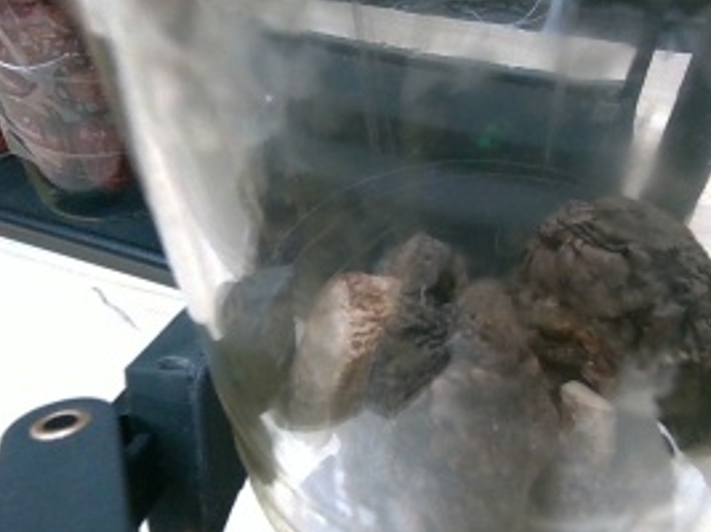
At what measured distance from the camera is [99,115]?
0.207 meters

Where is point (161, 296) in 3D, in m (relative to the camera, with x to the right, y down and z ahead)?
(-0.073, 0.012, 0.227)

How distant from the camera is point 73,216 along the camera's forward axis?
0.781 feet

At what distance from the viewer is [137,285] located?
23.2 centimetres

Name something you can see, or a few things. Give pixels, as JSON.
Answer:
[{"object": "glass jar", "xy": [477, 275]}]

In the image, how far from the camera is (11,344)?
8.44 inches

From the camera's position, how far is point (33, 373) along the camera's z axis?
0.205 m

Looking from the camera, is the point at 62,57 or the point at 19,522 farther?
the point at 62,57

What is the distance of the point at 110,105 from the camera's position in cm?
20.0

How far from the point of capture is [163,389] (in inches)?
2.84

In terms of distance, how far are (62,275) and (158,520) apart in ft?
0.612

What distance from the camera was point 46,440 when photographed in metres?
0.065

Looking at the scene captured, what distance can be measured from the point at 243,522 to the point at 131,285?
0.108 meters

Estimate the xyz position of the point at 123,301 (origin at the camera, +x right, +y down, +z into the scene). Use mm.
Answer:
(-86, 13, 226)
